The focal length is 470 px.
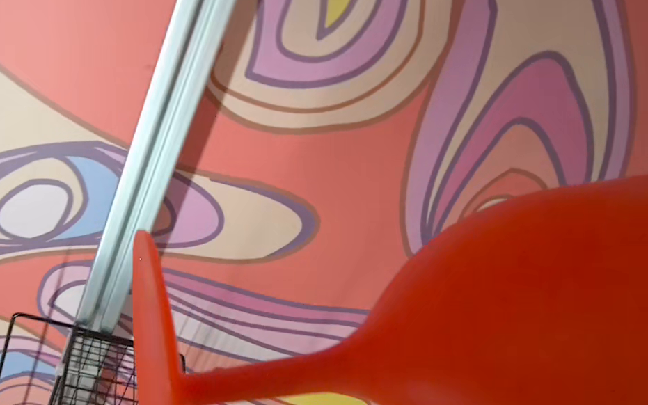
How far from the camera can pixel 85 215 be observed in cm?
32.0

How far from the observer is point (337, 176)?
0.36 meters

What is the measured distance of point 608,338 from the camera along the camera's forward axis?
0.12 metres

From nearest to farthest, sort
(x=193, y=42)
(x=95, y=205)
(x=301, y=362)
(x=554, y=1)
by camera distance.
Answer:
(x=301, y=362)
(x=193, y=42)
(x=95, y=205)
(x=554, y=1)

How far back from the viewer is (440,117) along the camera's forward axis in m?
0.36

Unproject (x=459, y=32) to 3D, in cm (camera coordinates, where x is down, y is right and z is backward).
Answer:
(-9.8, 7.6, -33.3)

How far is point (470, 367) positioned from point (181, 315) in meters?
0.31

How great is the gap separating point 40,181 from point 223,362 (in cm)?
22.1

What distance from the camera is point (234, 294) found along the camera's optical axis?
1.262 ft

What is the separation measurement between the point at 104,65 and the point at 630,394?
28.4cm

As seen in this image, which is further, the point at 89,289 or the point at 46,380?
the point at 46,380

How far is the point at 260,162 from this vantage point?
0.34 m

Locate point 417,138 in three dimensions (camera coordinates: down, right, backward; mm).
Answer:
(-41, 58, -360)

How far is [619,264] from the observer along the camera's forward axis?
0.415ft

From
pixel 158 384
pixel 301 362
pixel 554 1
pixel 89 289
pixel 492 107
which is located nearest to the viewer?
pixel 158 384

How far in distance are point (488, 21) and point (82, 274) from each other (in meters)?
0.33

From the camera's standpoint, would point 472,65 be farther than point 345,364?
Yes

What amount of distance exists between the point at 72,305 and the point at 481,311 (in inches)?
13.30

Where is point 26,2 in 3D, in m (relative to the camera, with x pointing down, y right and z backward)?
(-0.116, -0.179, -0.250)

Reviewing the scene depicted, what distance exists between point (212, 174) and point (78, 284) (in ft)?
0.48

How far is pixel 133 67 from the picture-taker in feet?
0.93

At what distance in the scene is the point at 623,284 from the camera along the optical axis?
124 mm

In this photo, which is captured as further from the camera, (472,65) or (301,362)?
(472,65)
